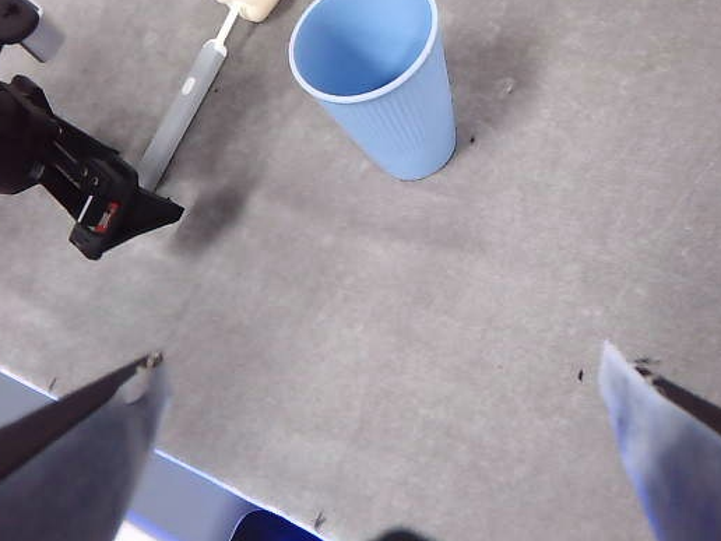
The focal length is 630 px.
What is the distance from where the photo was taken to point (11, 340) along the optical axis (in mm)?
478

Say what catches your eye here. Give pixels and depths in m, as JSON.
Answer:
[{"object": "cup", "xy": [380, 69], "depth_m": 0.398}, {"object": "brush", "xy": [193, 88], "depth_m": 0.490}]

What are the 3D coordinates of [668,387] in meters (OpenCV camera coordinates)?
(0.046, 0.018, 0.094)

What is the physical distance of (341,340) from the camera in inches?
15.27

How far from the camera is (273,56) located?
0.488 metres

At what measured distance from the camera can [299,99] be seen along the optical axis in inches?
18.31

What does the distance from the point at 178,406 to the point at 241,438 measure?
0.052 meters

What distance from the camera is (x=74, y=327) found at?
46.2 centimetres

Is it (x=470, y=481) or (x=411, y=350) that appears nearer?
(x=470, y=481)

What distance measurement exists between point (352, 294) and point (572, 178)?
15.1 cm

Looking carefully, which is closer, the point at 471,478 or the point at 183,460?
the point at 471,478

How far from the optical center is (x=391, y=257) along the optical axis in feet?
1.297

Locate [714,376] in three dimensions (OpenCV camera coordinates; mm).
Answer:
(177, 53, 310)

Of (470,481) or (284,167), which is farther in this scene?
(284,167)

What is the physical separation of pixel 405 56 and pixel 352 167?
8.3 centimetres

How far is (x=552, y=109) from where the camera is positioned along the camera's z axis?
39.1cm

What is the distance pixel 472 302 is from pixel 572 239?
6.8 cm

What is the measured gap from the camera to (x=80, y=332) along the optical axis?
45.9 cm
